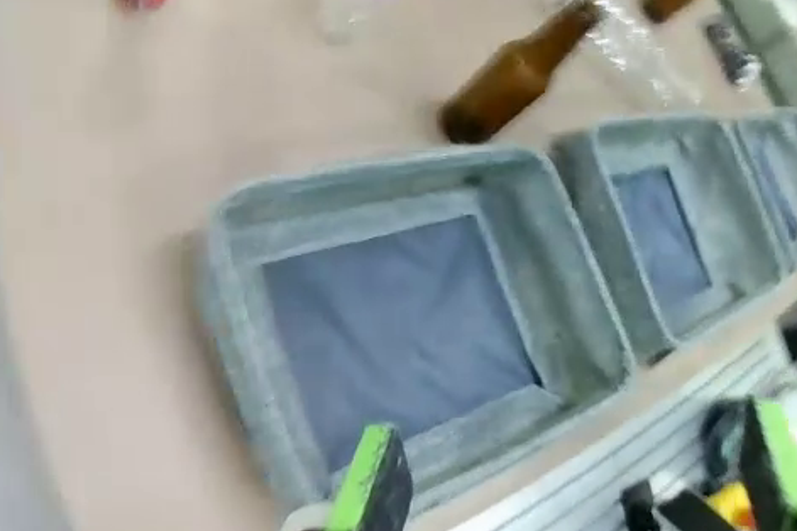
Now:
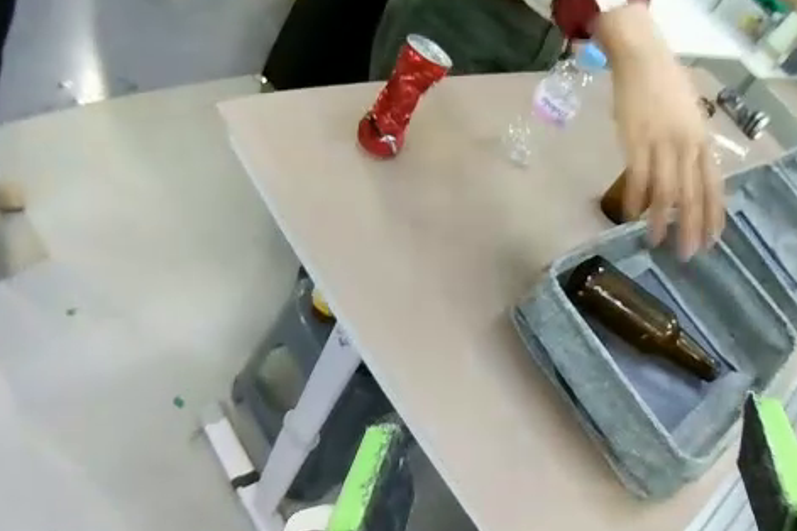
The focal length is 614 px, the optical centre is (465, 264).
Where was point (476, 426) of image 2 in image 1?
[89, 378]
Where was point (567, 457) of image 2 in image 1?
[204, 447]
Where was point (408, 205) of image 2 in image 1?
[139, 72]
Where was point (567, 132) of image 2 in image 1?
[445, 12]
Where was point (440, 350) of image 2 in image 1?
[83, 269]
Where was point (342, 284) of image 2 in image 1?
[3, 165]
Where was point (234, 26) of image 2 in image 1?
out of view
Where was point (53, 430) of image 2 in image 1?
out of view
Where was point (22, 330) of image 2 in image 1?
out of view
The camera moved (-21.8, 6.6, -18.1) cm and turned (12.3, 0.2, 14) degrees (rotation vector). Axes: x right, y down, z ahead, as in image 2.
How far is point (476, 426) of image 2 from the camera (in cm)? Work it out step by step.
Match in image 1: (89, 378)
Lens distortion: too large to triangulate
Depth by eye: about 49.0 cm
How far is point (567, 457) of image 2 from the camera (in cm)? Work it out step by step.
Match in image 1: (204, 447)
Lens distortion: too large to triangulate
Depth by eye: about 51.0 cm
